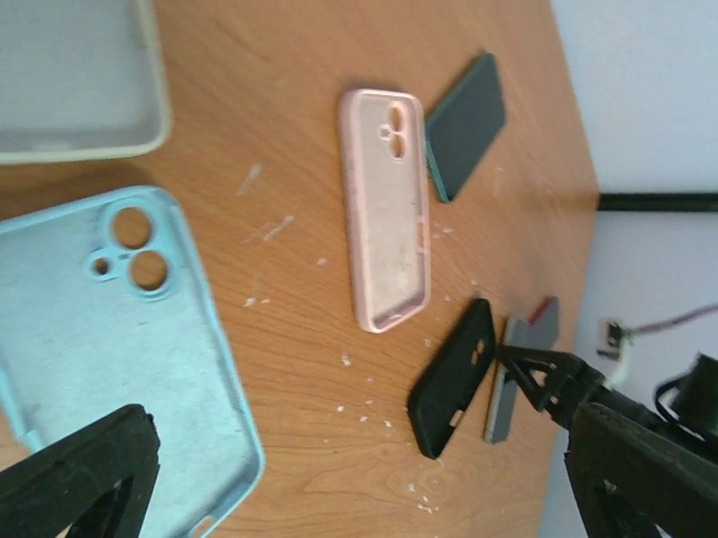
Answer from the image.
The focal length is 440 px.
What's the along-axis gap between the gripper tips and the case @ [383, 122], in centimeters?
~22.4 centimeters.
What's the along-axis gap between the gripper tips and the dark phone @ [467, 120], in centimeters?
~31.2 centimeters.
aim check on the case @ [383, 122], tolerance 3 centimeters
Nope.
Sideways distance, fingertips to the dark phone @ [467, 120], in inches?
Right by 3.5 inches.
